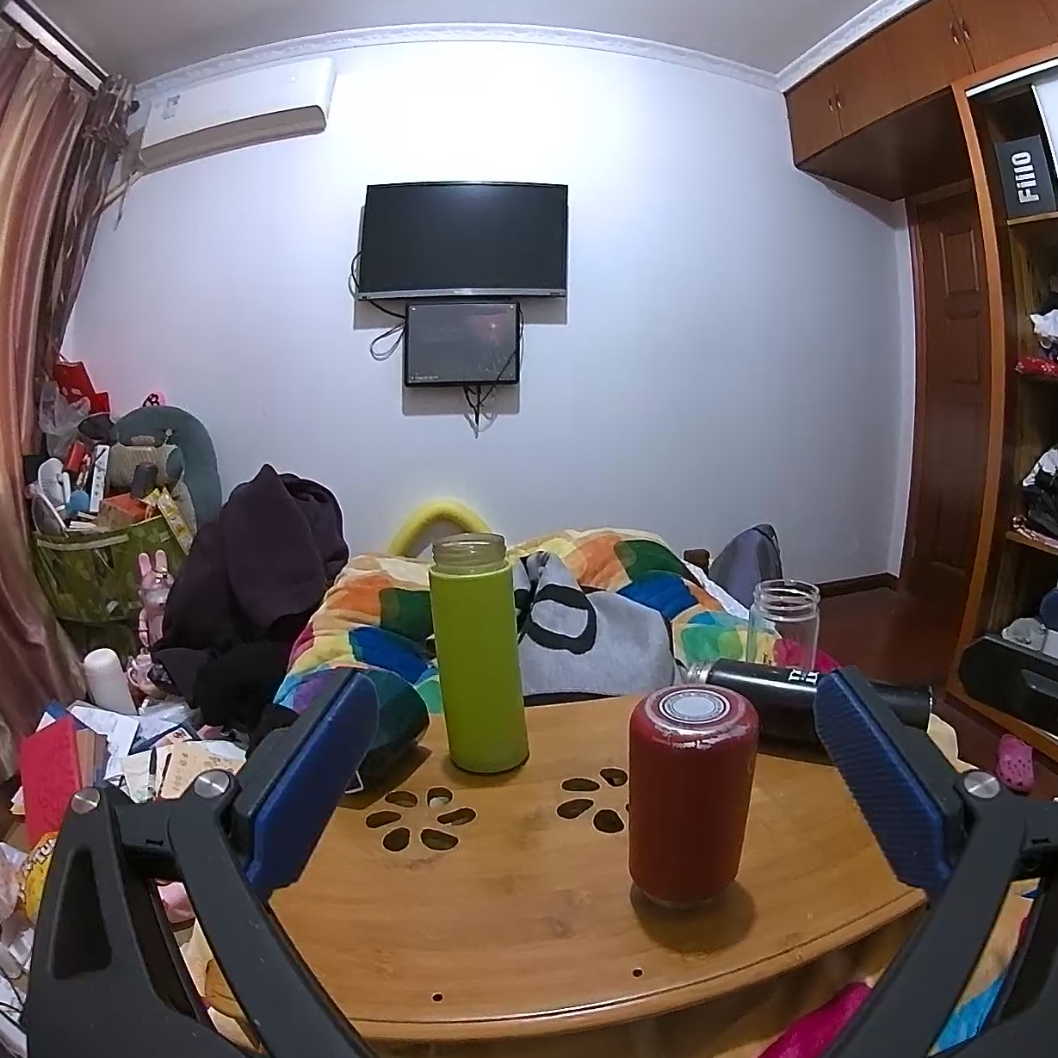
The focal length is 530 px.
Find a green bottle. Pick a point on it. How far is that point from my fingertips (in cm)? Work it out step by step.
Where the fingertips would meet: at (597, 659), depth ~ 13.1 cm
Green bottle: at (476, 653), depth ~ 36.0 cm
Forward = object depth - fingertip depth = 36.0 - 13.1 = 22.9 cm
Right of the fingertips ~ -8.6 cm
Down from the fingertips ~ 5.9 cm
Total distance = sqrt(forward**2 + right**2 + down**2) = sqrt(22.9**2 + (-8.6)**2 + 5.9**2) = 25.2 cm
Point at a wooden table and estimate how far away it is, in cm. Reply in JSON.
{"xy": [512, 936], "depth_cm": 21.6}
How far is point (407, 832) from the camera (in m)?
0.296
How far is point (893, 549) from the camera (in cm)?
249.1
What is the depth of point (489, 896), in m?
0.245
